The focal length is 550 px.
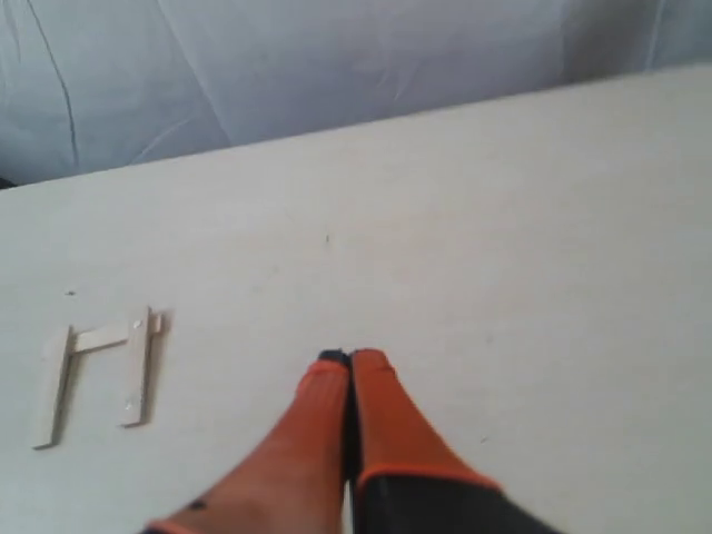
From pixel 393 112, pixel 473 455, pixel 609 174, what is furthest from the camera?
pixel 393 112

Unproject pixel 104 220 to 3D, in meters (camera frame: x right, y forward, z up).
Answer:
(-0.278, 0.614, 0.025)

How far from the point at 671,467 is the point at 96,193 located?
62.0 cm

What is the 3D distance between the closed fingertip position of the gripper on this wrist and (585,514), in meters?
0.287

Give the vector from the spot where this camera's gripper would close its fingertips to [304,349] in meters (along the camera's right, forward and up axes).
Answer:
(-0.041, 0.331, -0.056)

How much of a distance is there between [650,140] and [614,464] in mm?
325

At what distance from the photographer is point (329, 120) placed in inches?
30.04

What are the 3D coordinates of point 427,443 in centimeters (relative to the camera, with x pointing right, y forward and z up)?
(1.1, 8.1, -2.9)

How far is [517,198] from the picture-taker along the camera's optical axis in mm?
515

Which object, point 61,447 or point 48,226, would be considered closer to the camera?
point 61,447

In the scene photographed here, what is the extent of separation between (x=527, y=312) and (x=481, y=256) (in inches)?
2.66

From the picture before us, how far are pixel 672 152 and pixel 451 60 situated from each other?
0.287 meters

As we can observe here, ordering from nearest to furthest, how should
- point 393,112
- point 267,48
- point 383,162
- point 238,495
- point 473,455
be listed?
1. point 238,495
2. point 473,455
3. point 383,162
4. point 267,48
5. point 393,112

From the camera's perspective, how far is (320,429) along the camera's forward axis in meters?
0.083

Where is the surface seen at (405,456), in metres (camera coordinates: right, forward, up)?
(0.007, 0.076, -0.030)

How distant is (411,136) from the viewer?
0.610 m

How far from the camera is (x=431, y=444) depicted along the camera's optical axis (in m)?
0.081

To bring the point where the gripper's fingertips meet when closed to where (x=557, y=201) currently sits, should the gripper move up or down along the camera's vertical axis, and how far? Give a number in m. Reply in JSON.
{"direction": "up", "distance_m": 0.070}

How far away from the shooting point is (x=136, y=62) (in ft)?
2.306

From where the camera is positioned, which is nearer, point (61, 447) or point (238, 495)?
point (238, 495)

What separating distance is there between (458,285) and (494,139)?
0.640 ft

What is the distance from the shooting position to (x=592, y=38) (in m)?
0.671

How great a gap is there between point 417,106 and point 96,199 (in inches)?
16.55

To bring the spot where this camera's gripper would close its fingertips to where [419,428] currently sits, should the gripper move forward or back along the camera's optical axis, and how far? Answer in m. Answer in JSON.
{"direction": "back", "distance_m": 0.035}

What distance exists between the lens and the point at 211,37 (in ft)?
2.225

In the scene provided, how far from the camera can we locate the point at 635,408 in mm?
368

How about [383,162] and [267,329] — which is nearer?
[267,329]
